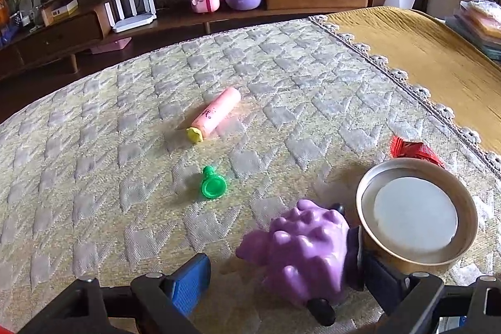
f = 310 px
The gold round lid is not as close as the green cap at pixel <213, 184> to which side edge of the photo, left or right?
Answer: left
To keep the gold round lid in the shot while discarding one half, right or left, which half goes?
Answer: left
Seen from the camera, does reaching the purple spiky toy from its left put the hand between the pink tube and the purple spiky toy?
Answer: yes
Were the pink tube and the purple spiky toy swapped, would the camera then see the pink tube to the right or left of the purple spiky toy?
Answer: right
